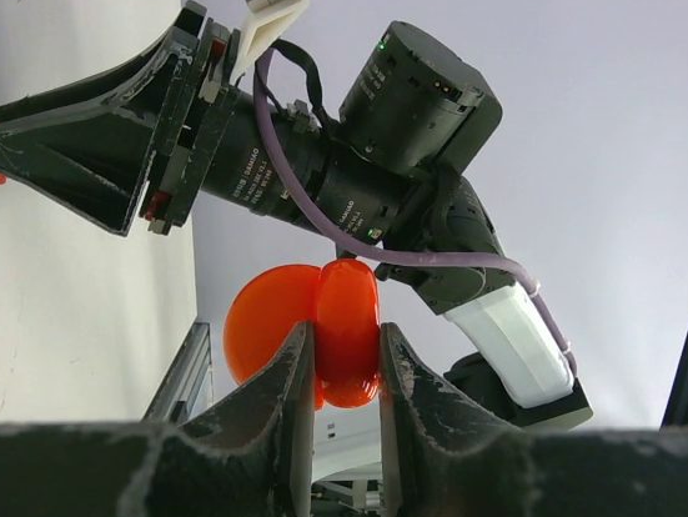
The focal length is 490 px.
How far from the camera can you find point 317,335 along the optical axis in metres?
0.127

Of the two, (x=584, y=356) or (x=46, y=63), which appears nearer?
(x=46, y=63)

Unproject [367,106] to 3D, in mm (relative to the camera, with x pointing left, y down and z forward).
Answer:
(-12, -73, 237)

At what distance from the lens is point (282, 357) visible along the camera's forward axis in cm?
10.8

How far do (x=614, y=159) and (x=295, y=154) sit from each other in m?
0.711

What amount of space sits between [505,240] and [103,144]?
2.273 feet

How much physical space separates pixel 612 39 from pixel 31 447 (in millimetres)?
885

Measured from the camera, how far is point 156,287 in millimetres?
545

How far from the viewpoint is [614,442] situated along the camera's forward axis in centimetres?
3.3

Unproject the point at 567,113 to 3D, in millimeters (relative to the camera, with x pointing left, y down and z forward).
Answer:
(-350, -228, 753)

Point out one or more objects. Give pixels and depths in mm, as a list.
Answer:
- smooth rounded red charging case [350, 294]: 144 mm

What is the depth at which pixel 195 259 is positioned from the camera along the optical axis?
2.552ft

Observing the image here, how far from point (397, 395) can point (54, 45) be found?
338 millimetres

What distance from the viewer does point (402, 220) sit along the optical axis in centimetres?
28.0

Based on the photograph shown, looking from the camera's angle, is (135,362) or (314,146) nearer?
(314,146)

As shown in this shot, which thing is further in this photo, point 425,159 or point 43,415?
point 43,415

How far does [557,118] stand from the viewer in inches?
29.71

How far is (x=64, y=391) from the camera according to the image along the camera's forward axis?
1.092ft
